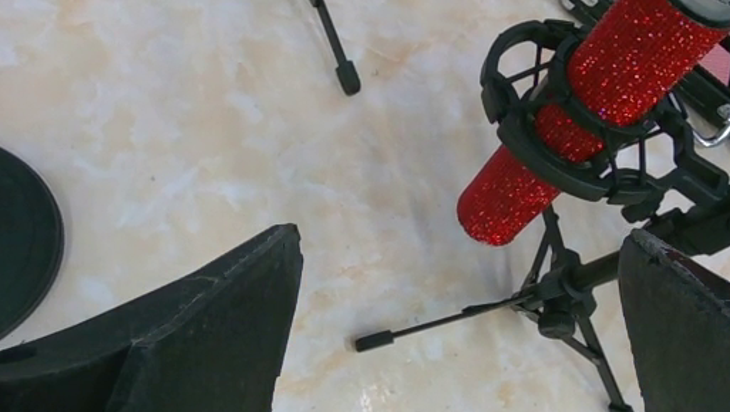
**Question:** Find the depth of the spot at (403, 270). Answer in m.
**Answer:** 0.393

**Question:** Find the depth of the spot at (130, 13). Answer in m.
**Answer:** 0.388

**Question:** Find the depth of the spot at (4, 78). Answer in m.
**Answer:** 0.351

